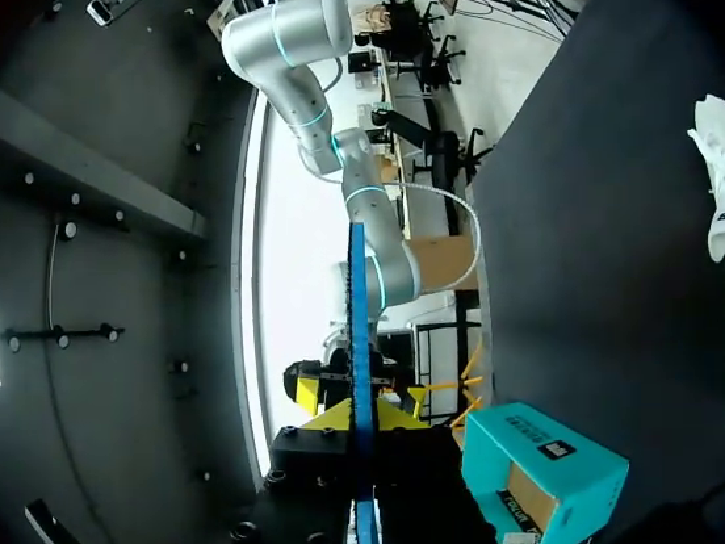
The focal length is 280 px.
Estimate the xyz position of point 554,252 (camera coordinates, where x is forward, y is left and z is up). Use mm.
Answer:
(457, -382, 46)

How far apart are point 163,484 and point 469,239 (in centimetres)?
388.1

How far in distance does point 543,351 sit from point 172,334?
129.01 inches

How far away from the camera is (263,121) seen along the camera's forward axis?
336.1 cm

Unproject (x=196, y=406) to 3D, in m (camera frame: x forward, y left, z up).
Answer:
(2.669, 2.060, -1.606)

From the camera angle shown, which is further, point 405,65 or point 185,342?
point 405,65

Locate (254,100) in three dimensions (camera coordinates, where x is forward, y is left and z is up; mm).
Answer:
(3195, 1529, 2477)

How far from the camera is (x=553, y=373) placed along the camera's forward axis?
0.45m

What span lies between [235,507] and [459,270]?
4.05 metres

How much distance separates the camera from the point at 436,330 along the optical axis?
3063mm

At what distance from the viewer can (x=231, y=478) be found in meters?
2.54

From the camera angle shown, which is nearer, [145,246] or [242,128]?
[145,246]

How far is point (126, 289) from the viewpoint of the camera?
1875 mm

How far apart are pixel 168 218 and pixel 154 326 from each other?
1.11 m

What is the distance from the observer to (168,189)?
8.317 feet

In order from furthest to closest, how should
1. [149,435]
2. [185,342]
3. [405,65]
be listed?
1. [405,65]
2. [185,342]
3. [149,435]

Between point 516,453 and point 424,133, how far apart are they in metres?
2.32

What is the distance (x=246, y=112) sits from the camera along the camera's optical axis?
129.17 inches

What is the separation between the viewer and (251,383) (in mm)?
2721

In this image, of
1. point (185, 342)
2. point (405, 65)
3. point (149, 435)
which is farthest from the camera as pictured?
point (405, 65)

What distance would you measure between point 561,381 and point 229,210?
346.4cm

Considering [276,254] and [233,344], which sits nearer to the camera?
[233,344]

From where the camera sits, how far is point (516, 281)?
628 mm
